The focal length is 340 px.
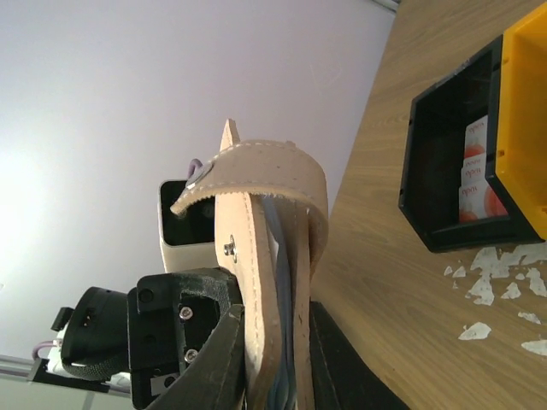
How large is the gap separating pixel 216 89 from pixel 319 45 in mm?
251

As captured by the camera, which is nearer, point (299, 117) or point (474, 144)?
point (474, 144)

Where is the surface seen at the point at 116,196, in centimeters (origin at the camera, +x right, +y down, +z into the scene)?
(-32.8, -2.2, 69.1)

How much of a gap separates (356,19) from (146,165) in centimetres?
57.1

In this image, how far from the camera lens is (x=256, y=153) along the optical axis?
0.301 feet

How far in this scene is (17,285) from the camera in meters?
0.674

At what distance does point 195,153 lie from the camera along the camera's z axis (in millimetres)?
717

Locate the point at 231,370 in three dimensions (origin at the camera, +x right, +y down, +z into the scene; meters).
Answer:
(-0.009, 0.033, 0.067)

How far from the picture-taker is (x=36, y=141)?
0.646 m

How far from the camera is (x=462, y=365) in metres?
0.323

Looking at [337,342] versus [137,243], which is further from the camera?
[137,243]

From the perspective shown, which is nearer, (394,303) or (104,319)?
(104,319)

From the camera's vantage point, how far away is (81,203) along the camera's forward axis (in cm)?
67.9

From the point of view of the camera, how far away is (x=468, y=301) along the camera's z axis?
33.8 cm

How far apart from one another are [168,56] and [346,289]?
0.578 m

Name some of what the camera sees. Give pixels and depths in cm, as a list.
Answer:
- card holder (261, 282): 7.9 cm

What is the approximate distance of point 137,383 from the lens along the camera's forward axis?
0.565 feet

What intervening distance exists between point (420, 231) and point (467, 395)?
0.161 meters
